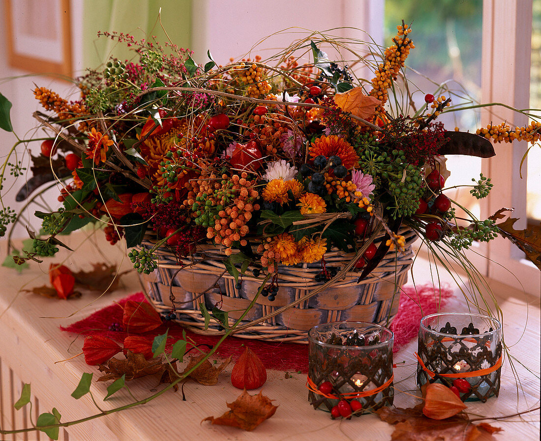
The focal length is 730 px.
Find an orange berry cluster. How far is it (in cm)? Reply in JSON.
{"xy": [391, 65], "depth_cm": 72.0}
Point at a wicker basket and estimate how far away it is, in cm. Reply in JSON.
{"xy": [291, 289], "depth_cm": 71.7}
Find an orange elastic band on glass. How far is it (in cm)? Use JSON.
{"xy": [348, 394], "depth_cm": 62.3}
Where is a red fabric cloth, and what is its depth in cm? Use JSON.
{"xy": [268, 348], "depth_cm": 75.5}
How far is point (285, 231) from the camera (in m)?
0.673
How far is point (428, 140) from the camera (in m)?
0.664
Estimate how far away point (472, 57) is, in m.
1.017
